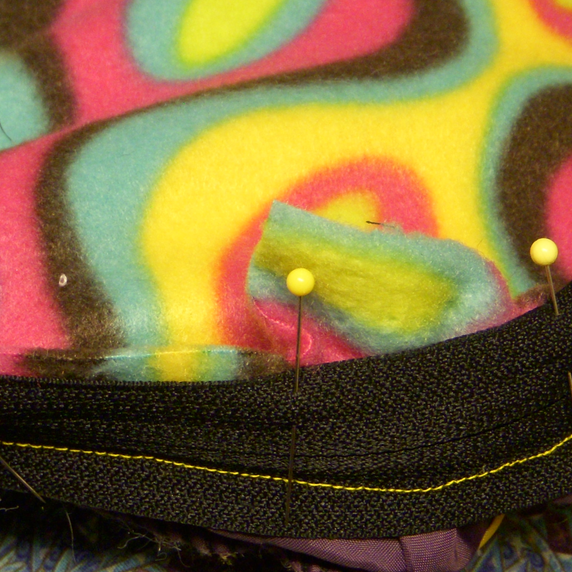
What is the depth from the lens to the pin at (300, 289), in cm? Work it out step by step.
Opposite edges: (292, 270), (289, 521)
Actual span across the view ≈ 4.2 cm
Span in the image = √((292 − 289)² + (521 − 270)²) = 251 px
Focal length ≈ 2170 px
Distance = focal length × actual span / span in the image = 2170 × 4.2 / 251 = 36.3 cm
